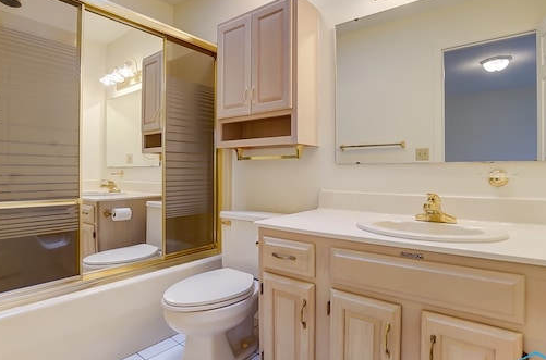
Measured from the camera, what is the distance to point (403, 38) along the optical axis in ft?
5.43

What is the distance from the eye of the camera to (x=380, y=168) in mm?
1742

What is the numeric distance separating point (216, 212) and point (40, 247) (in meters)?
1.12

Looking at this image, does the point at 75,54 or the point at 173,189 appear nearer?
the point at 75,54

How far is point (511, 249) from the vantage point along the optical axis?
1010 mm

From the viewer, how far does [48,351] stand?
1587 millimetres

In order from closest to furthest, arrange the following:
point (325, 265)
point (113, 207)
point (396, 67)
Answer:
point (325, 265)
point (396, 67)
point (113, 207)

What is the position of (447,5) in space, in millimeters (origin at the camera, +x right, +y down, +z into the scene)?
(834, -833, 1529)

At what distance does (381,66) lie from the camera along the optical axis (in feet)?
5.67

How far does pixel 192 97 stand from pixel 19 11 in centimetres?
104

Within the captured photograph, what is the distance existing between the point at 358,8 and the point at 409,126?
734 millimetres

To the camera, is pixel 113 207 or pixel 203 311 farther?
pixel 113 207

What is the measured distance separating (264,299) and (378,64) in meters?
1.33

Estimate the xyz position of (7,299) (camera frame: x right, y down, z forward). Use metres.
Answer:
(-1.22, 0.55, 1.55)

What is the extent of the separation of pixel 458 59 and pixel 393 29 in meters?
0.36

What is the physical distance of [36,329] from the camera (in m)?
1.56

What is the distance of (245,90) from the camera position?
1940mm

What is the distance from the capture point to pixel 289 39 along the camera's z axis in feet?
5.75

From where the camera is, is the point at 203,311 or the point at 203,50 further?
the point at 203,50

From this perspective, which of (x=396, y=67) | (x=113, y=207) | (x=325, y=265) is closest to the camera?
(x=325, y=265)

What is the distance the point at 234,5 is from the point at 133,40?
0.77m

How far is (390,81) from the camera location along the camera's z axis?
66.8 inches

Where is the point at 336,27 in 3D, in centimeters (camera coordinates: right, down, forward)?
(37, -88, 186)
